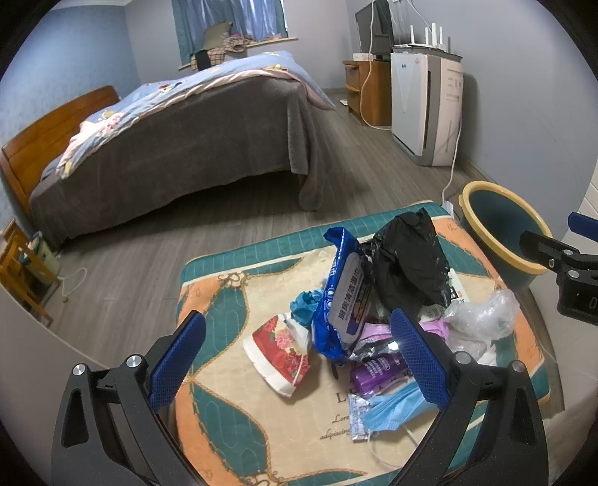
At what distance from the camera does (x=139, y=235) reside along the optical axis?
881 millimetres

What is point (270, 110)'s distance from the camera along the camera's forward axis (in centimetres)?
61.5

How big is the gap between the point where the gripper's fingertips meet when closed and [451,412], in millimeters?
100

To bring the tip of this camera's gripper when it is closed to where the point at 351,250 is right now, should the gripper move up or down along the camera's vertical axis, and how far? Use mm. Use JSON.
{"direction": "up", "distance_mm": 30}

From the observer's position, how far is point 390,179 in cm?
91.3

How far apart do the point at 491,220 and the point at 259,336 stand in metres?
0.587

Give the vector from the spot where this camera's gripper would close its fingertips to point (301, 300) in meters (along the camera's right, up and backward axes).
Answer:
(0.002, -0.024, -0.115)

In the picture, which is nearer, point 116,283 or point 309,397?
point 309,397

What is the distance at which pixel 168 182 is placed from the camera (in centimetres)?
77.1

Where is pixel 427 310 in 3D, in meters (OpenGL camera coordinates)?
(0.154, -0.078, -0.242)

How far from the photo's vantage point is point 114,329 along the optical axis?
0.555 m

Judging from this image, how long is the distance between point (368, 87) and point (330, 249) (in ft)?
4.703

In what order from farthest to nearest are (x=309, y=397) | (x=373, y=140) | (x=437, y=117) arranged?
(x=373, y=140) > (x=437, y=117) > (x=309, y=397)

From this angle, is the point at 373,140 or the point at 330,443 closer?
the point at 330,443

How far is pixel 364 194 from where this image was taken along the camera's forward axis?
0.854 metres

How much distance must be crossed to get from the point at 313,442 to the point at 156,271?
2.508 feet

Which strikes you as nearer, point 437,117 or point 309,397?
point 309,397

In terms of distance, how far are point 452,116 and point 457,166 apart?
288 mm

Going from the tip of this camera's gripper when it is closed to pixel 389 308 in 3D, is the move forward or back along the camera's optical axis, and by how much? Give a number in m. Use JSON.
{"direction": "forward", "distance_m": 0.080}

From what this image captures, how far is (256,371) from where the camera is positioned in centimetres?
25.0

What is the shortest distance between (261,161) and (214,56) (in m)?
2.750

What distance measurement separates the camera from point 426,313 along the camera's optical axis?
0.784 feet

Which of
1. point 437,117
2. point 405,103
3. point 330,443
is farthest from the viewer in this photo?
point 405,103

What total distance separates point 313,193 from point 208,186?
0.391 metres

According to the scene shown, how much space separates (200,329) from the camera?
95 mm

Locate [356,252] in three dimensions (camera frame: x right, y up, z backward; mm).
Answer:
(64, -7, -255)

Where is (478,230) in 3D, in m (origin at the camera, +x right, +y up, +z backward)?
(0.304, 0.028, -0.306)
